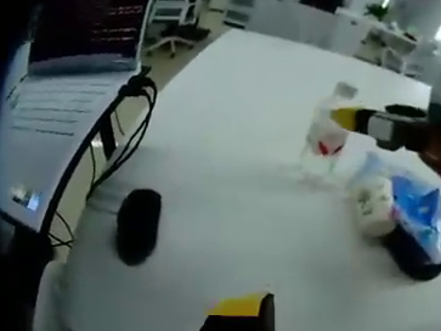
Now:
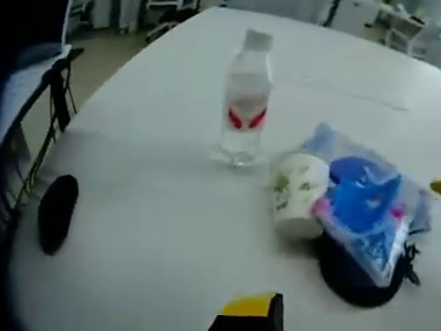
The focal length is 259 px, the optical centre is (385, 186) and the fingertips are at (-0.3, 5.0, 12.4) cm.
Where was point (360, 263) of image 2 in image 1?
[425, 248]
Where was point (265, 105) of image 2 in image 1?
[346, 137]
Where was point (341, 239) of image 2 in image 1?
[412, 233]
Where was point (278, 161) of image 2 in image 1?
[354, 179]
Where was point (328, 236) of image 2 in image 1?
[401, 231]
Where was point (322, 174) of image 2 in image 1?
[390, 190]
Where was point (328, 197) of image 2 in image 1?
[397, 205]
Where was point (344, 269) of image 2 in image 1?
[411, 254]
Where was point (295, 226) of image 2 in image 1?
[378, 226]
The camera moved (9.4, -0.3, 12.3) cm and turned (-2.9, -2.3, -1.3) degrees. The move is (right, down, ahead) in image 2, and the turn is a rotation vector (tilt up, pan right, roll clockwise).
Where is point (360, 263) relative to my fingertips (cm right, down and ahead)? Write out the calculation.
Match in image 1: (425, 248)
Lens distortion: small
Without the rotation = (425, 248) rotated by (2.9, 2.3, 1.3) degrees = (434, 236)
Shift in x = 434 - 360 = 74 px
Pixels from centre = 434 - 385 = 49 px
Depth = (focal length × move right - pixels from centre × move ahead) / shift = (259 × 9.4 - 49 × 12.3) / 74 = (2434.6 - 602.7) / 74 = 1831.9 / 74 = 24.8 cm
Right of the camera ≈ -2.5 cm
Down from the camera ≈ 7.6 cm
Offset = (right, down, depth) - fingertips = (-2.5, 7.6, 24.8) - (-0.3, 5.0, 12.4) = (-2.2, 2.6, 12.4) cm
Between the fingers? no
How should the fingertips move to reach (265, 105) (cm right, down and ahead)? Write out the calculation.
Match in image 1: (346, 137)
Lens distortion: too large to triangulate
Estimated depth ≈ 25.9 cm
Right of the camera ≈ -13.6 cm
Down from the camera ≈ -9.2 cm
Offset = (right, down, depth) - fingertips = (-13.6, -9.2, 25.9) - (-0.3, 5.0, 12.4) = (-13.3, -14.2, 13.5) cm
Between the fingers? no
